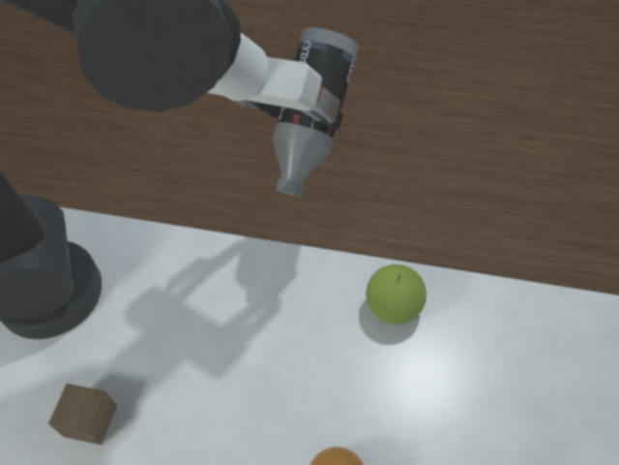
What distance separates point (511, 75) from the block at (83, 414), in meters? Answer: About 1.745 m.
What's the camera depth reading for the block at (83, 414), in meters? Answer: About 0.669 m.
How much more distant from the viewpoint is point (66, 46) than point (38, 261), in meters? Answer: About 1.446 m.
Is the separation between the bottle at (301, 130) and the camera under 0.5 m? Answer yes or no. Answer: No.
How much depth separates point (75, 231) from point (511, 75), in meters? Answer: About 1.109 m.
